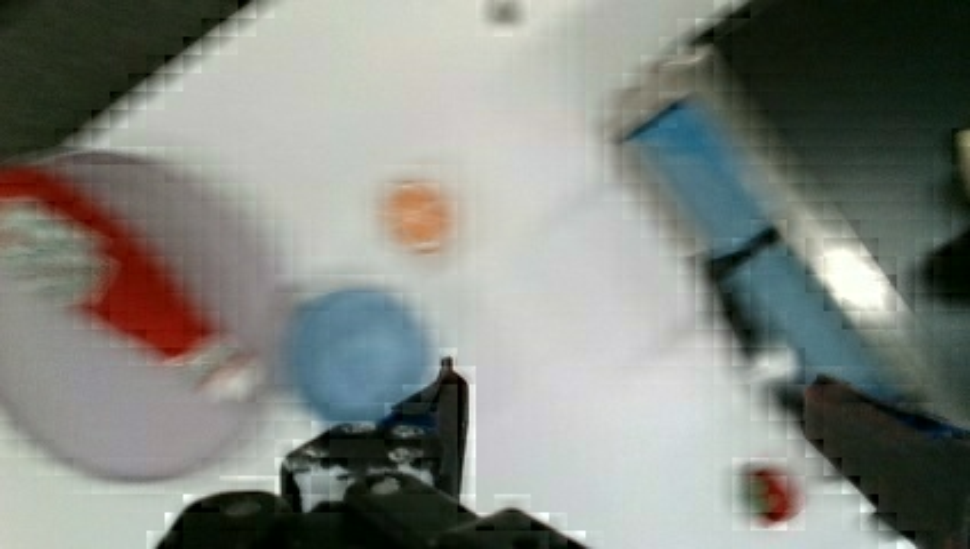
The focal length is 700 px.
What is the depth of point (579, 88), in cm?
51.7
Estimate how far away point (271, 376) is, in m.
0.521
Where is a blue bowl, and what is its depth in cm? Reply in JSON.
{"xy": [358, 348], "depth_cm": 51.4}
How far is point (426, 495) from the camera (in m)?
0.101
